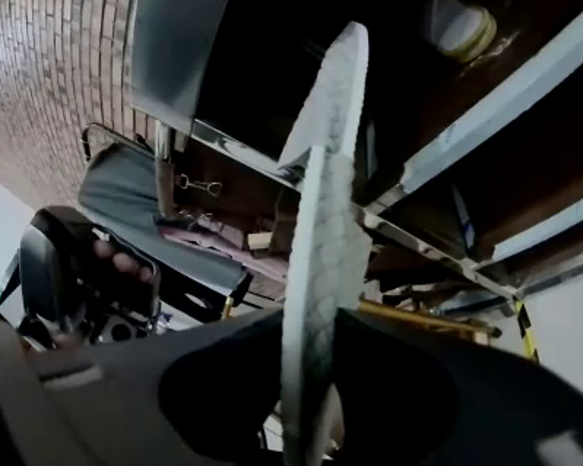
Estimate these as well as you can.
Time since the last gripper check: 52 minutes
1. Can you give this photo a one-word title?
Grasp
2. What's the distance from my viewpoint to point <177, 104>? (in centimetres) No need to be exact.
About 18 cm from the camera.
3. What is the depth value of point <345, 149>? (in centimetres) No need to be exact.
About 9 cm from the camera.
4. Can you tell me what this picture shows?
It shows a pale, textured, flat item upright between dark gripper fingers, with metal-edged shelves, a brick wall and assorted clutter behind it.
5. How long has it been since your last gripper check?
52 minutes
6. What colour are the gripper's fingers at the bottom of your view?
The gripper's fingers are black.
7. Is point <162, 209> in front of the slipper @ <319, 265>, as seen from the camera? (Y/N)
N
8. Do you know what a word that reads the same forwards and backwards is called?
It is called a palindrome.
